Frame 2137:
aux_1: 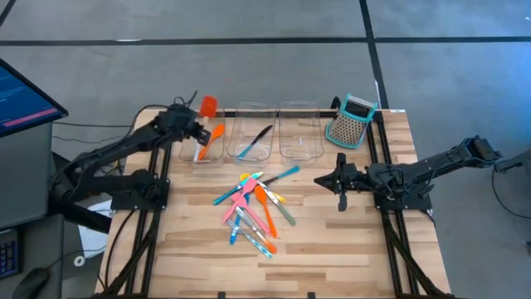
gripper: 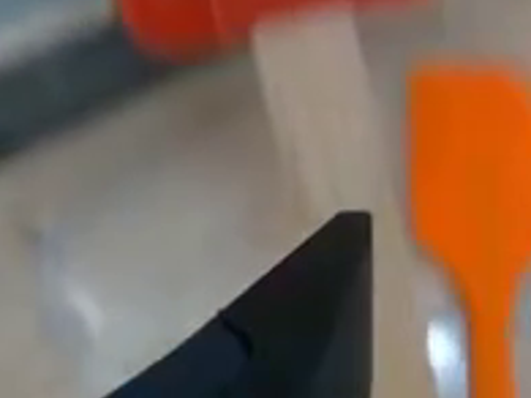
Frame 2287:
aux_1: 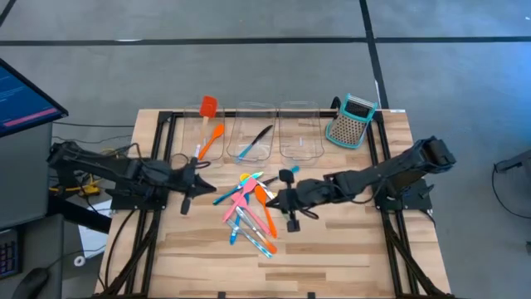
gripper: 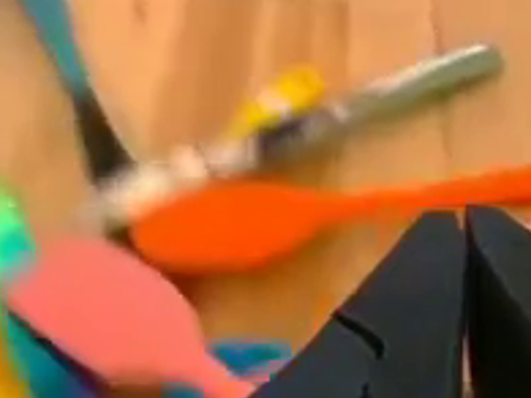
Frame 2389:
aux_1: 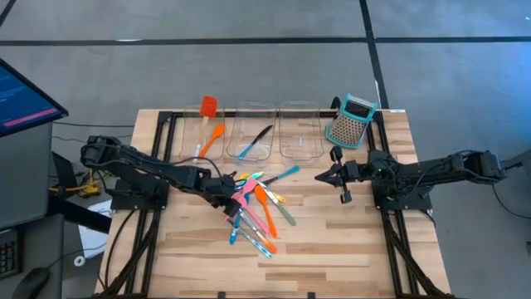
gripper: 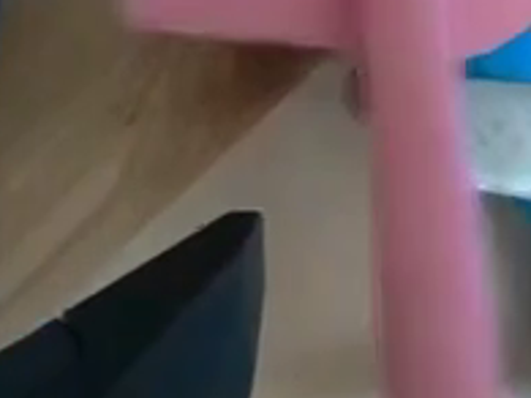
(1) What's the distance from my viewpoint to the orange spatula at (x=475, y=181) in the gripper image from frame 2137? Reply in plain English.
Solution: About 23.2cm.
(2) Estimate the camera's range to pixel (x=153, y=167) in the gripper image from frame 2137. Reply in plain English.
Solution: About 25.4cm from the camera.
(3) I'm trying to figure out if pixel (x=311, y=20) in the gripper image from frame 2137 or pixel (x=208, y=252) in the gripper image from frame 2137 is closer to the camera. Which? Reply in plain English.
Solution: That's pixel (x=311, y=20) in the gripper image from frame 2137.
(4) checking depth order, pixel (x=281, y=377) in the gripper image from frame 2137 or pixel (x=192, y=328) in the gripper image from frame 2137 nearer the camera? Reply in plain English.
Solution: Pixel (x=281, y=377) in the gripper image from frame 2137 is nearer the lens.
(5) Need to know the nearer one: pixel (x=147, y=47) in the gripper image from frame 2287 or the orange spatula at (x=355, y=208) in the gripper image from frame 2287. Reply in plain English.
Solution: The orange spatula at (x=355, y=208) in the gripper image from frame 2287 is closest.
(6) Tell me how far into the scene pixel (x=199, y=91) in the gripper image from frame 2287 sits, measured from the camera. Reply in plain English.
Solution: Looks like 39.6cm.
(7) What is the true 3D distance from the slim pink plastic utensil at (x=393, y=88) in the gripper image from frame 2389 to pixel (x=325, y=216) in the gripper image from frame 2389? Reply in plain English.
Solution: Roughly 3.6cm in a straight line.
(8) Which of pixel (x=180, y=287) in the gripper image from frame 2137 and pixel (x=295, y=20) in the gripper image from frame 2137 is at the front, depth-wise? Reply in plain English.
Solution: Pixel (x=295, y=20) in the gripper image from frame 2137 is the nearer one.
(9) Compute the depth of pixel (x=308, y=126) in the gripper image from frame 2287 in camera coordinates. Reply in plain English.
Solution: Depth: 37.7cm.
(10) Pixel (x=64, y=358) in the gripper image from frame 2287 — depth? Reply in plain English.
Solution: The camera is 29.0cm from pixel (x=64, y=358) in the gripper image from frame 2287.
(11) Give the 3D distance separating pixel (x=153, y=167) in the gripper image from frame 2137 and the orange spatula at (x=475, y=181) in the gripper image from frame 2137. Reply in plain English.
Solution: Around 8.9cm.
